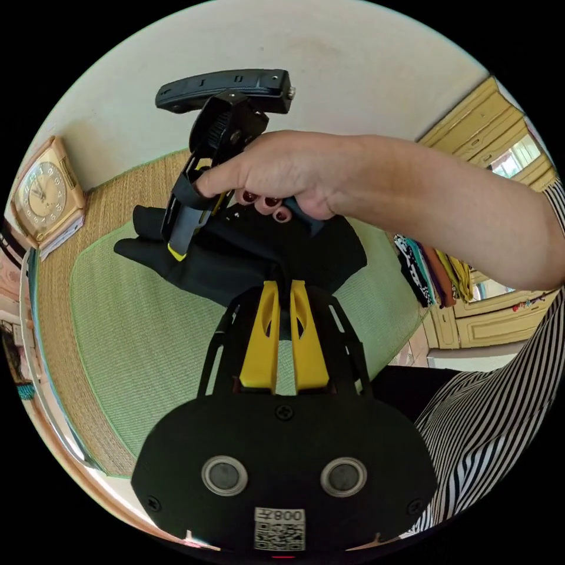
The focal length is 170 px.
As seen in the photo, which lies farther from the camera: the surface at (x=385, y=311) or the surface at (x=283, y=371)? Answer in a sentence. The surface at (x=385, y=311), it's more distant.
Need depth of the surface at (x=166, y=372) from the camera. Answer in a sentence. It's about 0.294 m away.
Please estimate how far the surface at (x=381, y=326) lies from the surface at (x=166, y=372). Tell me briefly. Close to 0.627 m.
What's the distance to the surface at (x=430, y=302) from the camera position? Tell me briefly. Estimated at 0.559 m.
Give me the depth of the surface at (x=379, y=349). Answer in a sentence. It's about 0.465 m away.
The surface at (x=381, y=326) vs the surface at (x=388, y=265), which is nearer the lens? Answer in a sentence. The surface at (x=381, y=326) is the nearer one.
Find the distance between the surface at (x=430, y=302) and the surface at (x=388, y=265). Tell me briefly. approx 0.283 m
